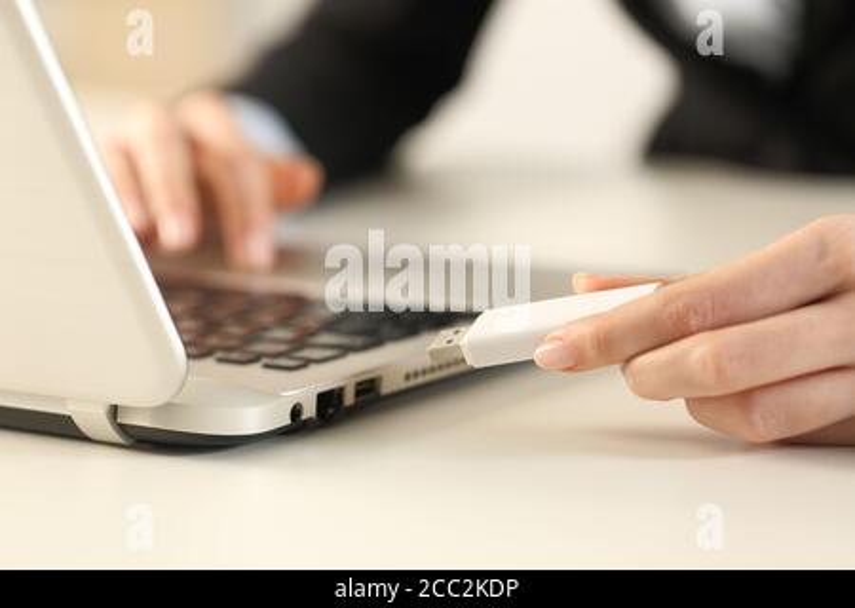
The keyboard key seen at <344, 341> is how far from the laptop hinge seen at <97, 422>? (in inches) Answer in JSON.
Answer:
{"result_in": 3.7}
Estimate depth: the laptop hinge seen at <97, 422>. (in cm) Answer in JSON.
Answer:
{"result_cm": 56.6}
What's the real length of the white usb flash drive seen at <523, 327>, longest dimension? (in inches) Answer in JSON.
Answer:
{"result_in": 2.5}
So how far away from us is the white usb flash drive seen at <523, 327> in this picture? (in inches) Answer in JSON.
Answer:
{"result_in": 22.3}
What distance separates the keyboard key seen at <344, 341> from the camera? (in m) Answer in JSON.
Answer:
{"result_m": 0.632}
